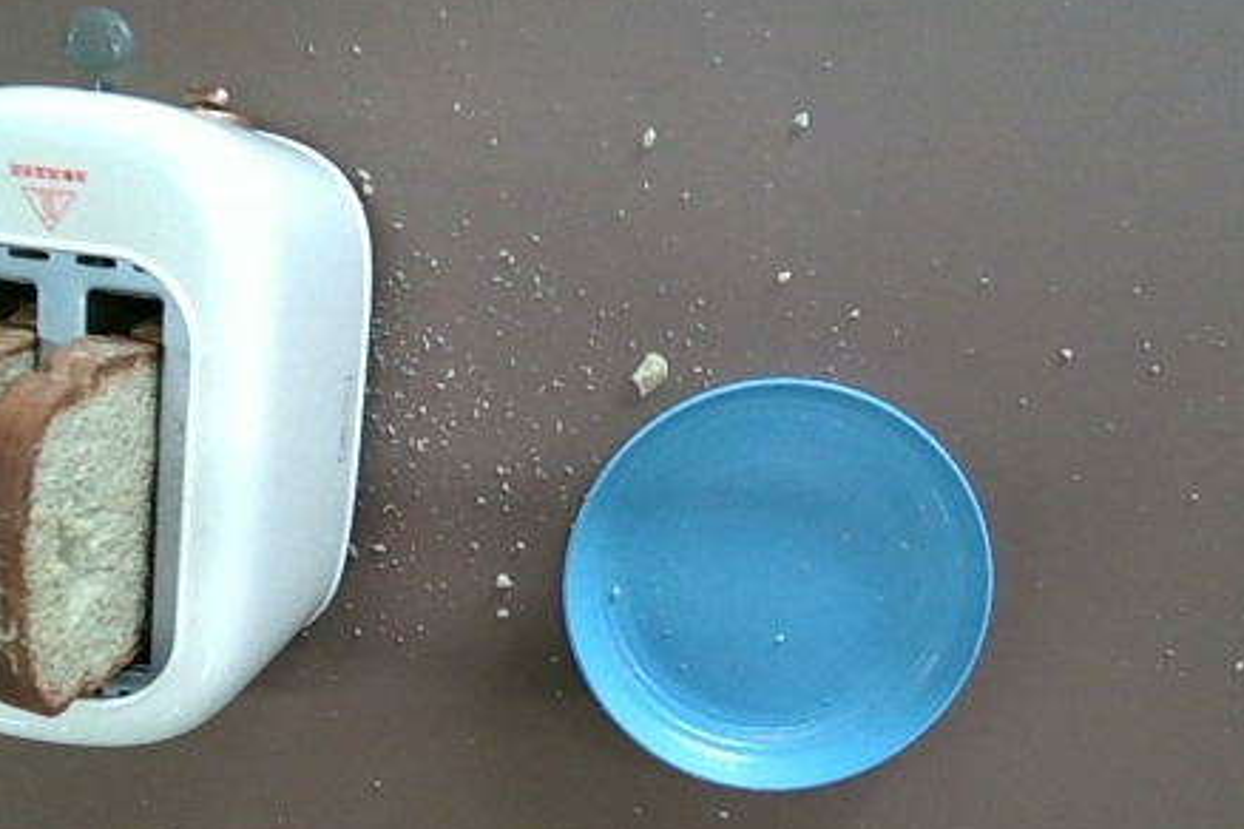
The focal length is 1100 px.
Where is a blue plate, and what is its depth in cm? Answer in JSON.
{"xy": [779, 552], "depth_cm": 52.2}
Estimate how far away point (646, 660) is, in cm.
53.3
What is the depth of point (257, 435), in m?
0.37
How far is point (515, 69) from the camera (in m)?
0.48
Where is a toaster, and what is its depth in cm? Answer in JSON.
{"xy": [112, 211], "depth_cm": 34.2}
